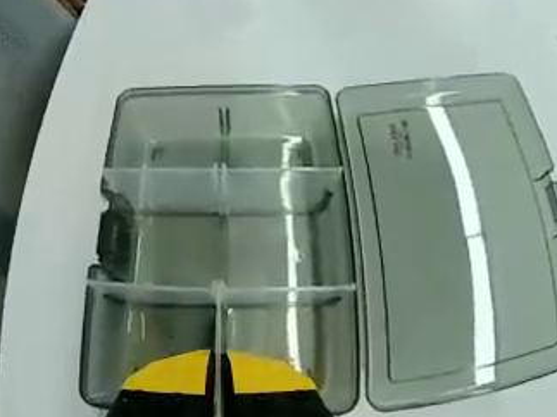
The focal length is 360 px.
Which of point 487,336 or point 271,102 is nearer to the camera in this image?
point 487,336

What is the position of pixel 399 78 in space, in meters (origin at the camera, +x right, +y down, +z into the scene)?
(0.099, -0.099, 0.264)

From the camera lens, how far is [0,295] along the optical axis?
0.194 meters

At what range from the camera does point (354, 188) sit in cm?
17.1

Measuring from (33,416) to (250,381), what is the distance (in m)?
0.156

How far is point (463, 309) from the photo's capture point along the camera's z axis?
0.145 meters

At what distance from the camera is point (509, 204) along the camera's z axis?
15.9cm

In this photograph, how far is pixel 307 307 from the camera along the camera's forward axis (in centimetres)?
18.9

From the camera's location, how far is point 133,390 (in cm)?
8.1

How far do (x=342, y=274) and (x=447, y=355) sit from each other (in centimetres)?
6.2

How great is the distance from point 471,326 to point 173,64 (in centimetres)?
25.4

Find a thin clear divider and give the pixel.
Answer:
(219, 319)

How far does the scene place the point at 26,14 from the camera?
0.222m

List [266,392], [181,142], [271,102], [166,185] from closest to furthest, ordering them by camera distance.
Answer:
[266,392]
[166,185]
[271,102]
[181,142]

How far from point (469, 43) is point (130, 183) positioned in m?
0.332

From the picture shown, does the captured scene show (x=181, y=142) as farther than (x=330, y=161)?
Yes

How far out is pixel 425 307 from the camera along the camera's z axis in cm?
14.8

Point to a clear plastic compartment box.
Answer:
[221, 238]

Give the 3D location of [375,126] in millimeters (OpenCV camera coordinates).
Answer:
(53, -42, 186)
